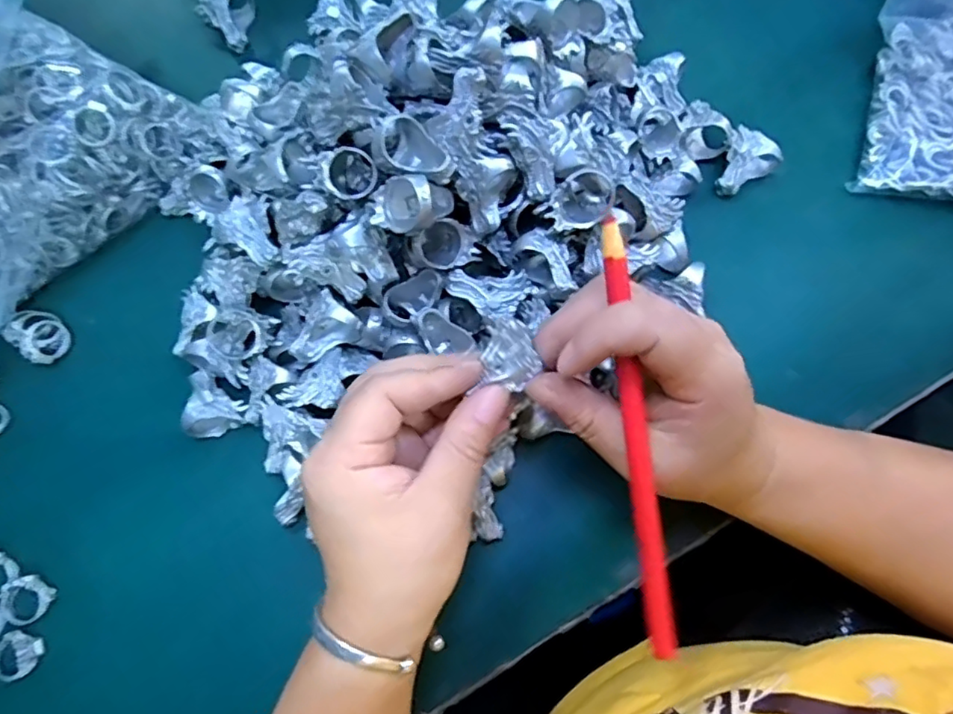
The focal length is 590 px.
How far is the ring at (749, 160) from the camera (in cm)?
34.2
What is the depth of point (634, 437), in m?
0.218
